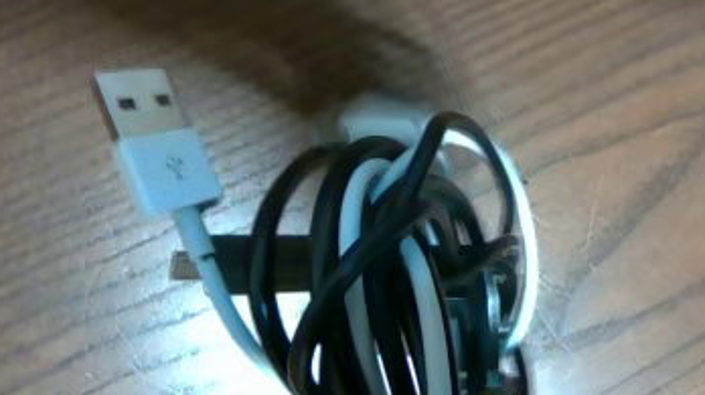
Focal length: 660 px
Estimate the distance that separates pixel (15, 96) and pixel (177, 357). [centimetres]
I'd say 7.9cm.
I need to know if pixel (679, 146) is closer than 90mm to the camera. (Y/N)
N
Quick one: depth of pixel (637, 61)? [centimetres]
Estimated at 19.4cm.
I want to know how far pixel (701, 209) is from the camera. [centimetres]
21.2cm.
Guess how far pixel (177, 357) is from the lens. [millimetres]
The depth is 193mm.
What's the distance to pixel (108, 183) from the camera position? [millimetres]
Looks like 178mm.
